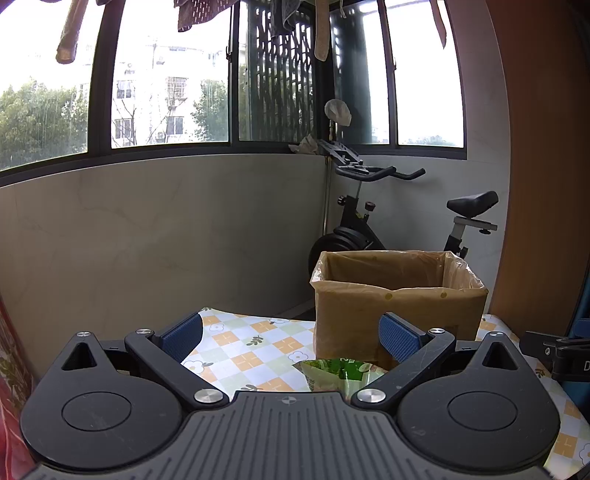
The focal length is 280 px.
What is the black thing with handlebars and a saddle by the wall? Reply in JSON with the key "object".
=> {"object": "exercise bike"}
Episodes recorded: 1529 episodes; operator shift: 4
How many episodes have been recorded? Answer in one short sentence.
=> 1529 episodes have been recorded.
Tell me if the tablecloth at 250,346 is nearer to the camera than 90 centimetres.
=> yes
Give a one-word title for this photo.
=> Gripper
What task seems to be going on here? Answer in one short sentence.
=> The gripper seems to be about to pick up the green packet, perhaps to put it in the box.
